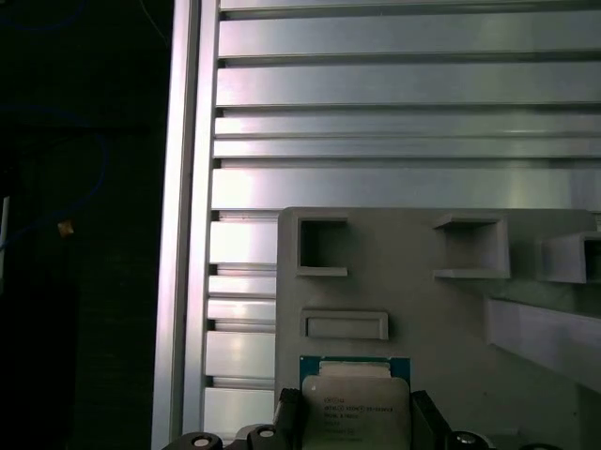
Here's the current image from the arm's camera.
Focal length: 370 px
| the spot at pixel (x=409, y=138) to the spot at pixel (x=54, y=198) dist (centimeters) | 119.9 |
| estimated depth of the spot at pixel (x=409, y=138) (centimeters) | 26.8 |
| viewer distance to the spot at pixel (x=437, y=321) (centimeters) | 24.9 |
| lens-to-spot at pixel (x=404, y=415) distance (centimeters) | 12.4 |
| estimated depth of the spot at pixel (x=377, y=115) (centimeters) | 27.2 |
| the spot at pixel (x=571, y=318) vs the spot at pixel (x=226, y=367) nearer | spot at pixel (x=571, y=318) |
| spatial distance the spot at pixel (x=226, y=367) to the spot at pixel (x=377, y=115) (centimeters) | 21.2 |
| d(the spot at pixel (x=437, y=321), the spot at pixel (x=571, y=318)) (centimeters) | 9.3 |
